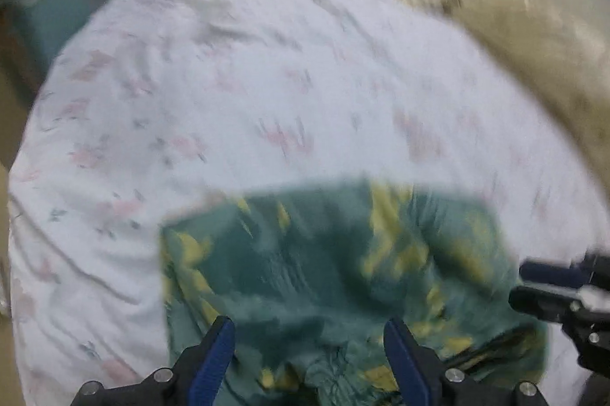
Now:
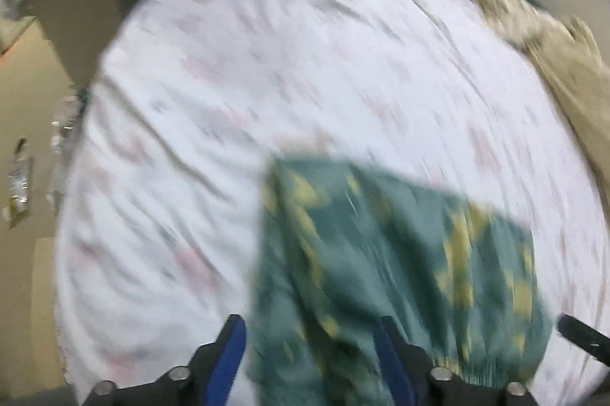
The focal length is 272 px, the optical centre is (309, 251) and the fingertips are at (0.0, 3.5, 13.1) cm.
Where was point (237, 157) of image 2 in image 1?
[129, 250]
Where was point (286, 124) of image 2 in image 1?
[169, 195]
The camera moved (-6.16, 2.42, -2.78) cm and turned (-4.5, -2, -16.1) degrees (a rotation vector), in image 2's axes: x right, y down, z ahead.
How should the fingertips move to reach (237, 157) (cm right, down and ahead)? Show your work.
In image 1: (129, 250)
Lens distortion: too large to triangulate
Estimated depth ≈ 19.6 cm
Right of the camera ≈ -5.5 cm
Down from the camera ≈ -7.3 cm
Offset = (right, down, depth) − fingertips = (-5.5, -7.3, 19.6) − (0.0, 3.5, 13.1) = (-5.5, -10.8, 6.5) cm
Between the fingers? no
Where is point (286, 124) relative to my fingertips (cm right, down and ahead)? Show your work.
In image 1: (169, 195)
Lens distortion: too large to triangulate
Estimated depth ≈ 21.5 cm
Right of the camera ≈ -2.0 cm
Down from the camera ≈ -10.9 cm
Offset = (right, down, depth) − fingertips = (-2.0, -10.9, 21.5) − (0.0, 3.5, 13.1) = (-2.0, -14.4, 8.4) cm
Between the fingers? no
